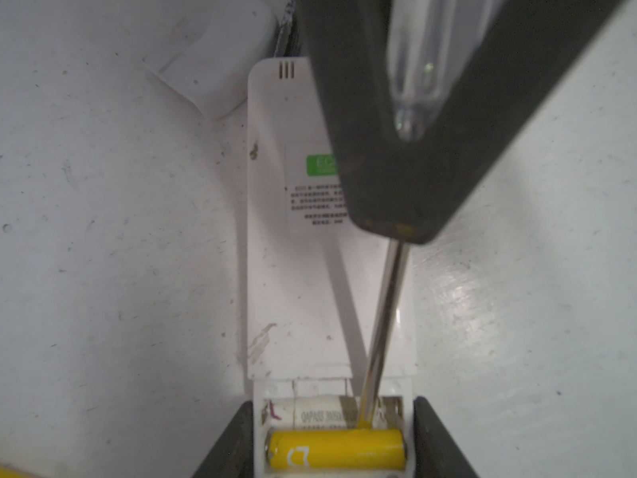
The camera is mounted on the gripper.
Q: How big is the sideways gap from the hand to the yellow battery at pixel (x=297, y=449), and which way in centimetres? Positive means right.
A: -0.7
Q: distance from camera to the yellow battery at pixel (x=297, y=449) in centimetres?
A: 7.6
